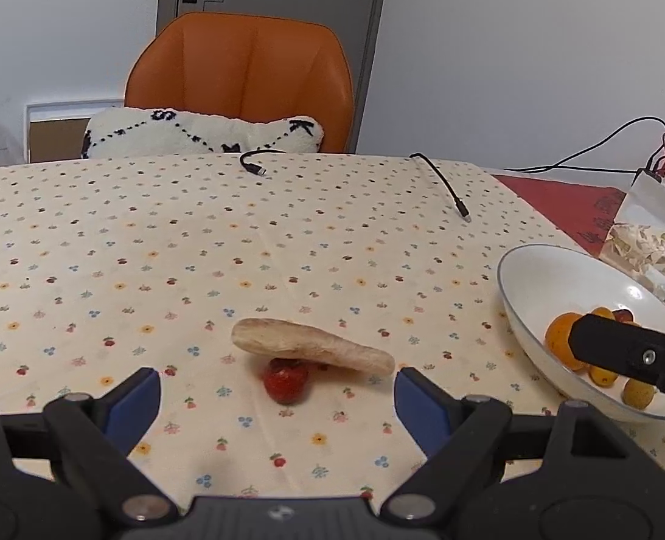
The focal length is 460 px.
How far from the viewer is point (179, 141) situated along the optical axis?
795mm

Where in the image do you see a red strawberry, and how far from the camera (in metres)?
(285, 382), 0.231 metres

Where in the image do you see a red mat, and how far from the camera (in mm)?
(569, 201), 662 mm

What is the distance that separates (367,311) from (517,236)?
261mm

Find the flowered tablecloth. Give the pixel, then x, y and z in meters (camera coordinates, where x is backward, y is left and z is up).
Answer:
[103,249], at (-0.323, 0.179, 0.016)

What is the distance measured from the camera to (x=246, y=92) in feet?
3.020

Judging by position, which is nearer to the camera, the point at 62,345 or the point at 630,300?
the point at 62,345

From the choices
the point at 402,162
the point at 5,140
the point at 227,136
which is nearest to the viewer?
the point at 402,162

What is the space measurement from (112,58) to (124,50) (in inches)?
2.04

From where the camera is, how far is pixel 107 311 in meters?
0.268

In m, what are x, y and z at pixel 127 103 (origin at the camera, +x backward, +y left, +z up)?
(-0.822, 0.417, 0.347)

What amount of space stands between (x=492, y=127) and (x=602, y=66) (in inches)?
16.85

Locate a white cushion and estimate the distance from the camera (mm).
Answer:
[199,135], 821 mm

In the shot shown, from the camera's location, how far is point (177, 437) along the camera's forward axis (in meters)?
0.205

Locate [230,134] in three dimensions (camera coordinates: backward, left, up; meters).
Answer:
(-0.840, 0.194, 0.265)

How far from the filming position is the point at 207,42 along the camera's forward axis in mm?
861

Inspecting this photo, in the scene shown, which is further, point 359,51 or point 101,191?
point 359,51

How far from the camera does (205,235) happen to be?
36.9cm

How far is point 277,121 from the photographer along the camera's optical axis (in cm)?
86.6

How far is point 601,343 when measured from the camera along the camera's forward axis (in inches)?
6.15

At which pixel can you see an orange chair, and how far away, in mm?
(241,73), 901 mm

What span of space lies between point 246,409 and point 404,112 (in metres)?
1.600
